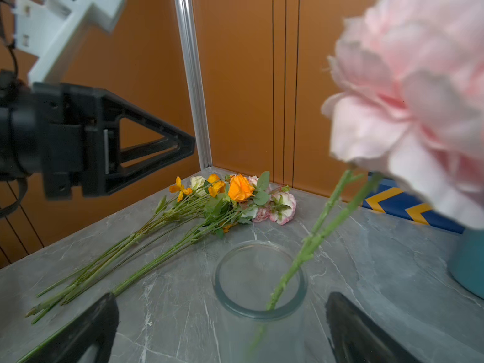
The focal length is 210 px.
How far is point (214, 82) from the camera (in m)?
0.790
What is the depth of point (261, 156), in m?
0.759
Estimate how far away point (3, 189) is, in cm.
52.5
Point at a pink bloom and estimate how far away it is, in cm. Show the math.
Location: (282, 216)
Edge pixels: (281, 224), (284, 192)
Size in pixels = sqrt((284 - 281)**2 + (224 - 192)**2) = 32 px
True size ~ 7.5 cm
Distance = focal length * true size / size in pixels = 210 * 7.5 / 32 = 49.2 cm
